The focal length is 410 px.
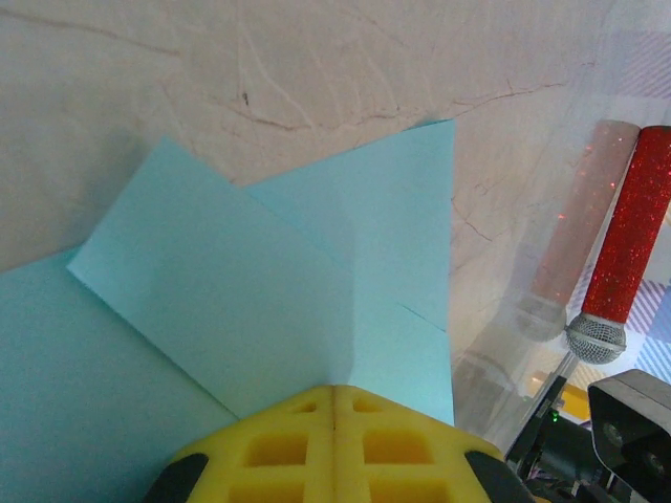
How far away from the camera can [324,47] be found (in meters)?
0.063

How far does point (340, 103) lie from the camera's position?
6.9 centimetres

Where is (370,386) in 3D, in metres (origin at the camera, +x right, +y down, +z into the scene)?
(0.011, 0.036, 0.110)

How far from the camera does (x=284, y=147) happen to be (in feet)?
0.206

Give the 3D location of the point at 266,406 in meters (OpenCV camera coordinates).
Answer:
(-0.012, 0.030, 0.079)

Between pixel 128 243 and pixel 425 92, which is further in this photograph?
pixel 425 92

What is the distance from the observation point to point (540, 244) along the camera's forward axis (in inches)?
8.46

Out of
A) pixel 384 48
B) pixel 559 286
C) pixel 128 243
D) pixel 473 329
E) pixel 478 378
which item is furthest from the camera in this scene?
pixel 559 286

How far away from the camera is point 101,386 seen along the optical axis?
5.2 centimetres

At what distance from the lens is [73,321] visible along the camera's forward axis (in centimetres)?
4.7

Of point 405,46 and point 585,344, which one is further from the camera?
point 585,344

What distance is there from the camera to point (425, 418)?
7.3 cm

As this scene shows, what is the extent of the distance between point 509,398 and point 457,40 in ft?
0.881

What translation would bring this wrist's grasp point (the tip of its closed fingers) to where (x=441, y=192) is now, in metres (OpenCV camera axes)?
(0.029, -0.051, 0.015)

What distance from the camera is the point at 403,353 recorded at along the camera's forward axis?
0.119 metres

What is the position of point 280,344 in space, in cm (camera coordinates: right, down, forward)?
(-0.9, 1.7, 7.7)

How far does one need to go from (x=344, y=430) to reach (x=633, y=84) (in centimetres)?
33.0

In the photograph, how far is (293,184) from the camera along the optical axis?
6.7 cm

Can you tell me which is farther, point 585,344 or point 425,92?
point 585,344

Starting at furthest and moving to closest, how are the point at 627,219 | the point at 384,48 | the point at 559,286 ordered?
the point at 627,219, the point at 559,286, the point at 384,48

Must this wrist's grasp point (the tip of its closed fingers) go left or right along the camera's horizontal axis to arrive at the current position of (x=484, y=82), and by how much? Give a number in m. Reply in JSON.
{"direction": "right", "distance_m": 0.040}

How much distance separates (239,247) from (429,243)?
64mm

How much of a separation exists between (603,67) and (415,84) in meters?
0.174

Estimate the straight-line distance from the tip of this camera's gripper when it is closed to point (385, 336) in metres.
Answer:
0.024

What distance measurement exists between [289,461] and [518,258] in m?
0.153

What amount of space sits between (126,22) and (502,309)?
19.3cm

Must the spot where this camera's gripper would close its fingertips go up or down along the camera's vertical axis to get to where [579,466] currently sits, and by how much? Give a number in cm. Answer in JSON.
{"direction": "down", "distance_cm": 18.3}
